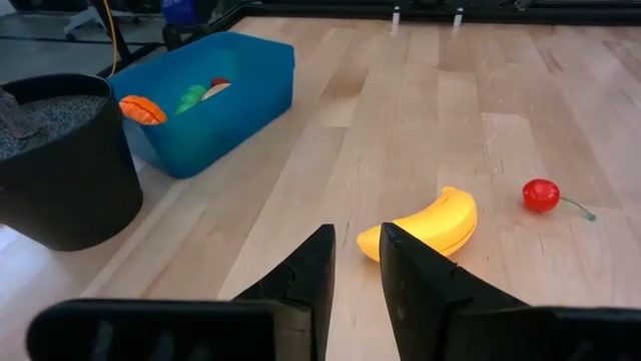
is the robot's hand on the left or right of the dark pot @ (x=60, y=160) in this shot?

right

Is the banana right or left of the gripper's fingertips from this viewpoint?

right

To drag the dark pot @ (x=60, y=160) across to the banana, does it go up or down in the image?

down

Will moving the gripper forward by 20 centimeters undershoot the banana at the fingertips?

no

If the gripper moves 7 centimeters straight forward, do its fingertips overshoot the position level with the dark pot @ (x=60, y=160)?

no

